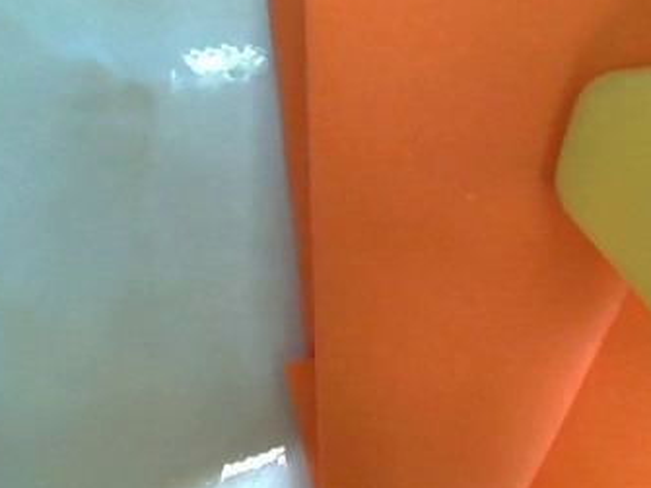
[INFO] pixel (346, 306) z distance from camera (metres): 0.103
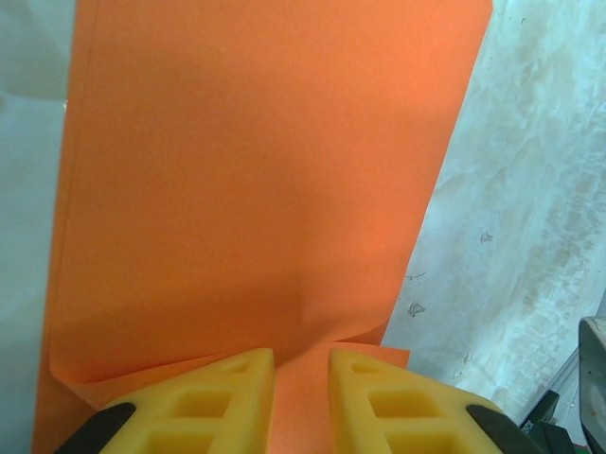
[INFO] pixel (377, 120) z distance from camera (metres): 0.092
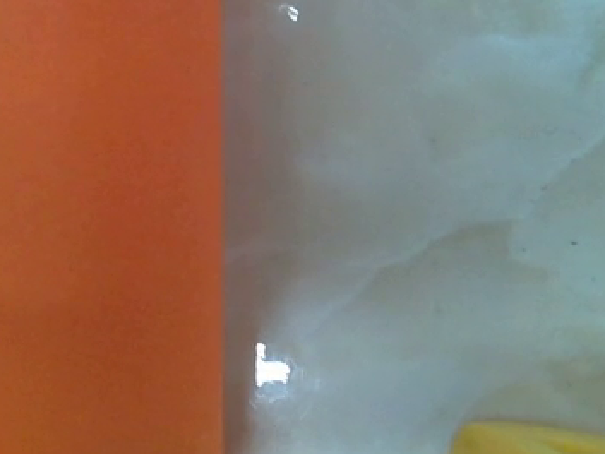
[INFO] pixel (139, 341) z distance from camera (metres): 0.086
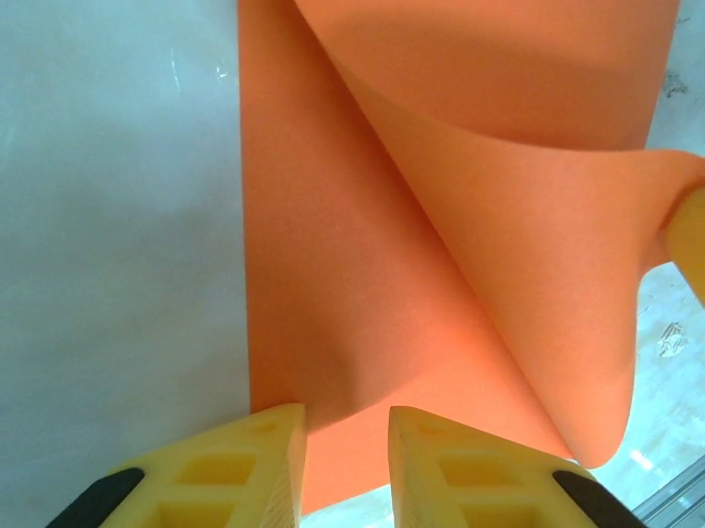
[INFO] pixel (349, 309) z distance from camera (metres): 0.087
